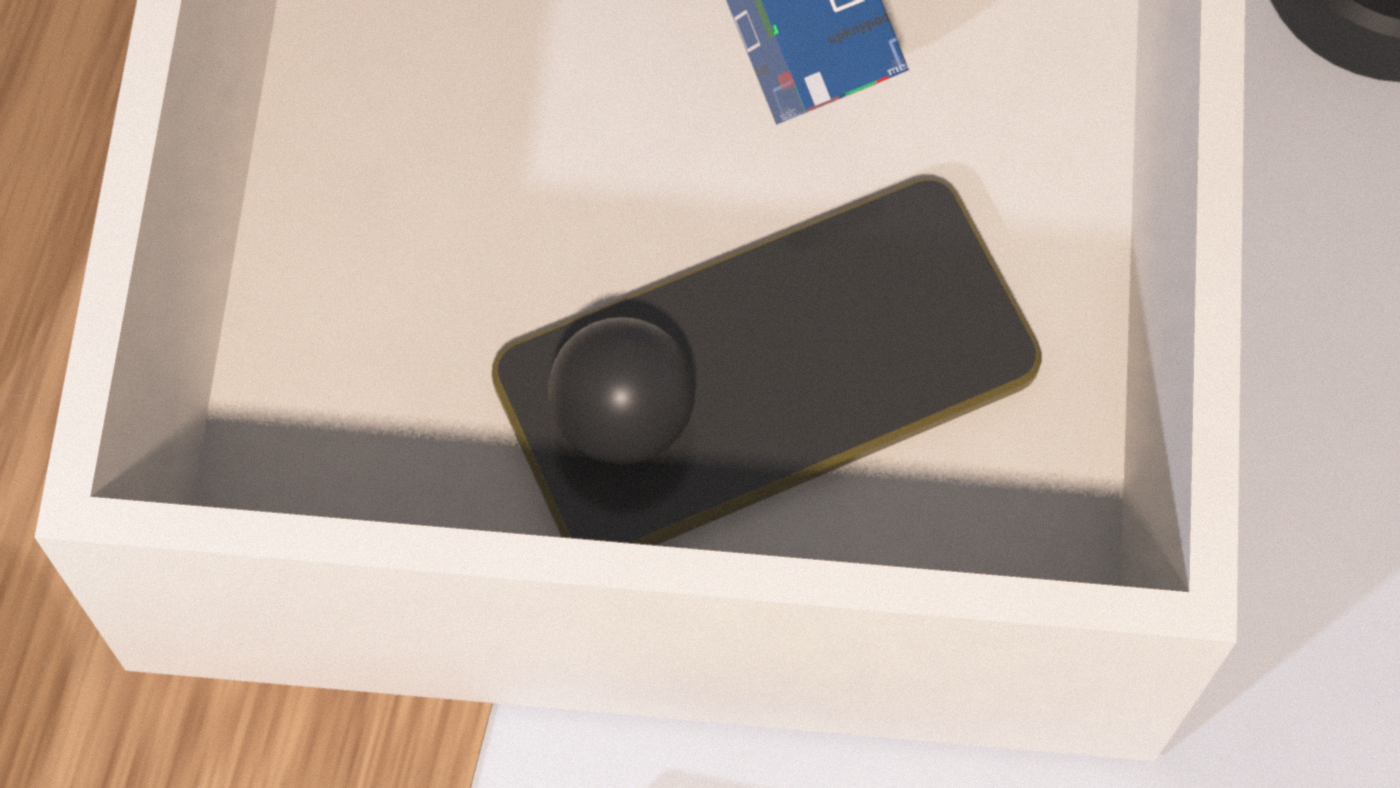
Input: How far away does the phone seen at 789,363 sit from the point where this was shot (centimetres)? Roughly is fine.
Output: 80 centimeters
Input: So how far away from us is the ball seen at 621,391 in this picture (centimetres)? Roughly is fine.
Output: 76 centimeters
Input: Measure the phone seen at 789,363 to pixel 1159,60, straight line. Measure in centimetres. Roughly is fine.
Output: 14 centimeters
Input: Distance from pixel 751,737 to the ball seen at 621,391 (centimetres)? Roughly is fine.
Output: 11 centimeters
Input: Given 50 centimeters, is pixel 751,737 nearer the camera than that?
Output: no
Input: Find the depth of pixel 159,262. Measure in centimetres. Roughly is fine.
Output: 73 centimeters
